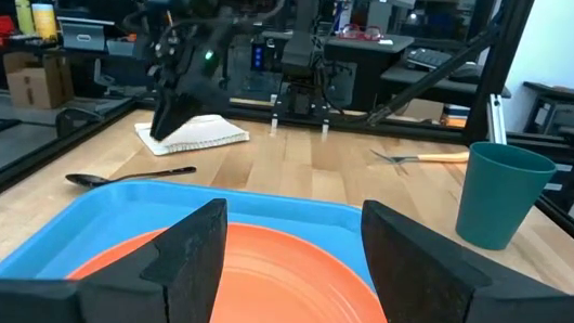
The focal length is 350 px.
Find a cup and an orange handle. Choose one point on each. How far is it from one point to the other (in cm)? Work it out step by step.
Cup: at (509, 176), depth ≈ 37.1 cm
Orange handle: at (444, 158), depth ≈ 67.1 cm
Difference in the image plane ≈ 8.9 cm
Depth difference = 67.1 − 37.1 = 30.0 cm
Total distance = √(difference in the image plane² + depth difference²) = √(8.9² + 30.0²) = 31.3 cm
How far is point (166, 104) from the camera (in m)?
0.489
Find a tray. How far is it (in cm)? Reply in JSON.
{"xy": [124, 209], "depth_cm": 41.7}
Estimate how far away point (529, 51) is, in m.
3.177
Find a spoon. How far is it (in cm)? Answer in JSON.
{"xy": [90, 181], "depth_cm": 45.2}
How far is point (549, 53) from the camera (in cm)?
310.7
